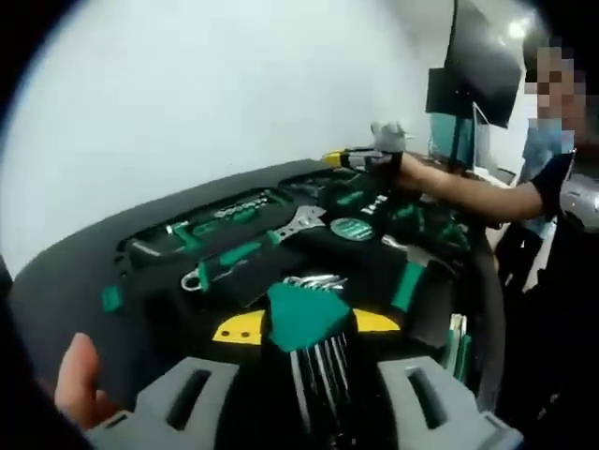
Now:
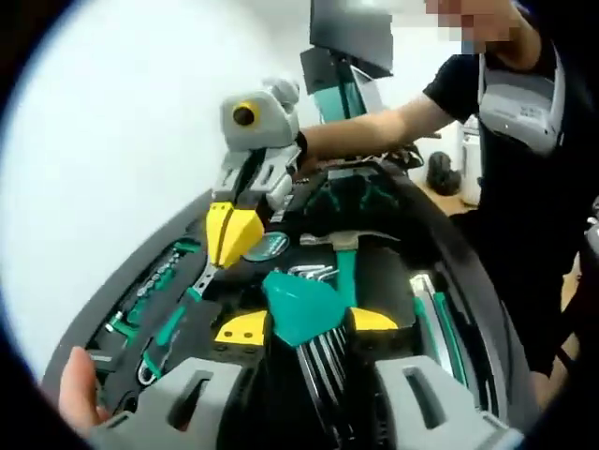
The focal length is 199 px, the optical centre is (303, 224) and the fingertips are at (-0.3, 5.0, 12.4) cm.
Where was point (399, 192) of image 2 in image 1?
[473, 240]
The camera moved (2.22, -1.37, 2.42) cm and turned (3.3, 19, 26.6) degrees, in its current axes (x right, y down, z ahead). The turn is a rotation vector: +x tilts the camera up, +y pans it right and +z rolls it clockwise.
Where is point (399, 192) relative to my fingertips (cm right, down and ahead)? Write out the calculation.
Same point in image 1: (473, 240)
Lens distortion: too large to triangulate
Estimated depth ≈ 27.9 cm
Right of the camera ≈ 14.7 cm
Down from the camera ≈ -4.9 cm
Offset = (right, down, depth) − fingertips = (14.7, -4.9, 27.9) − (-0.3, 5.0, 12.4) = (15.0, -9.9, 15.5) cm
Between the fingers? no
